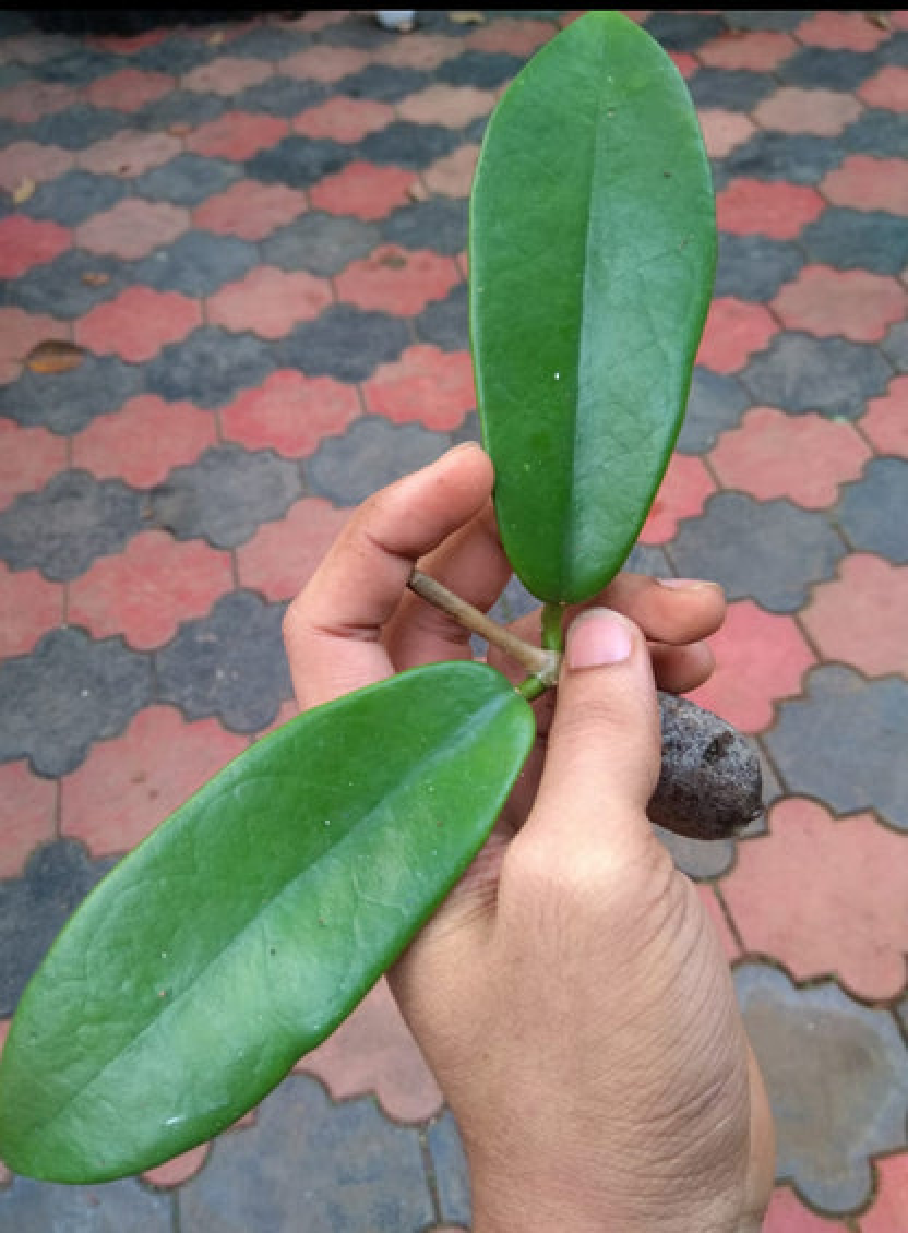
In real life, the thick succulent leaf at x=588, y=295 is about 5.7in long.
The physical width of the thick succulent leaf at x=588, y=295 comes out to 2.3in.
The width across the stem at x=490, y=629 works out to 0.2in.
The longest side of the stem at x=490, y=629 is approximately 1.9in.
